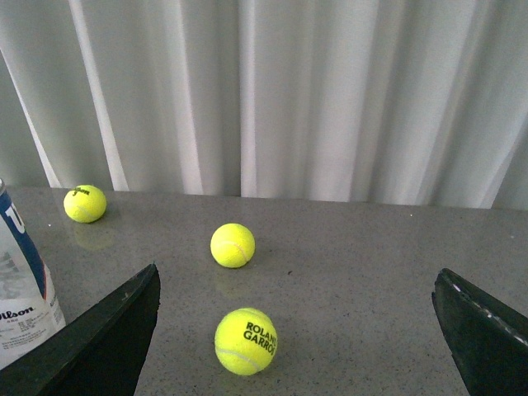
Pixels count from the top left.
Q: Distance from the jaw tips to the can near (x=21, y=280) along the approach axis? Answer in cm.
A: Measured along the approach axis, the fingertips are short of the can near (x=21, y=280) by 13.7 centimetres.
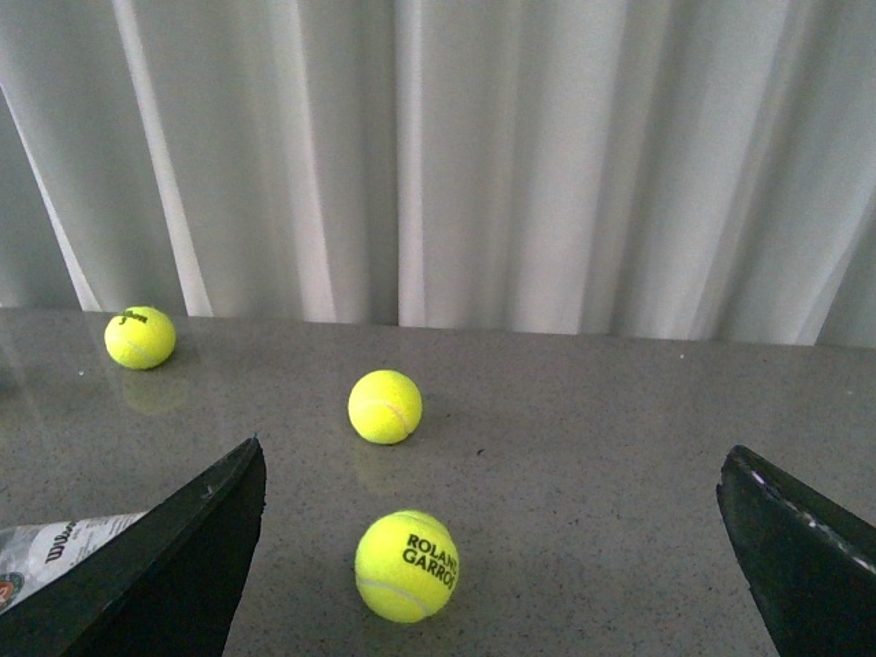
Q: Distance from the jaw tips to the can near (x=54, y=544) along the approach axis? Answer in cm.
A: Measured along the approach axis, the fingertips are short of the can near (x=54, y=544) by 14.6 centimetres.
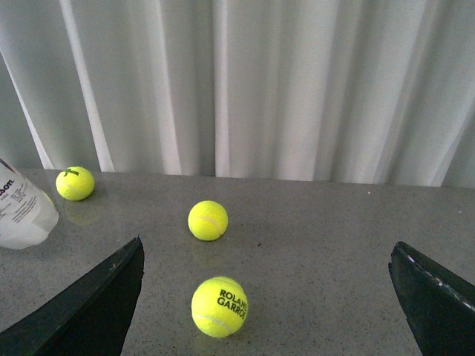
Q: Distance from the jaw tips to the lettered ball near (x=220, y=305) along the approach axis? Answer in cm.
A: Measured along the approach axis, the fingertips are short of the lettered ball near (x=220, y=305) by 13.3 centimetres.
